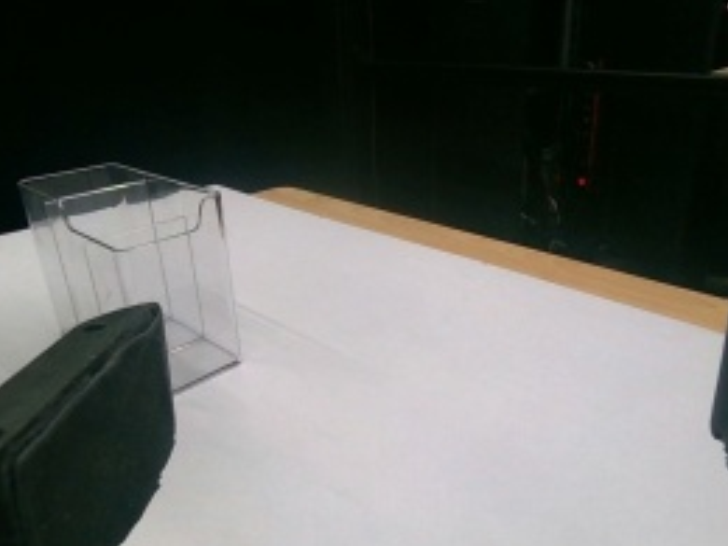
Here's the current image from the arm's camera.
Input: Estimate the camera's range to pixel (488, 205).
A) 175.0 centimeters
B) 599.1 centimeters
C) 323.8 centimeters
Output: A
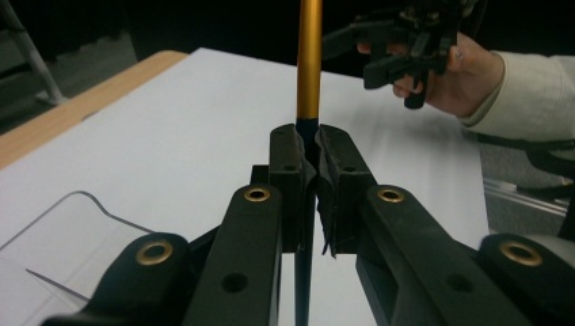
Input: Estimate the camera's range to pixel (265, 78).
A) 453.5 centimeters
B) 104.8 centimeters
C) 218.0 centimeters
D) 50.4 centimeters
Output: D
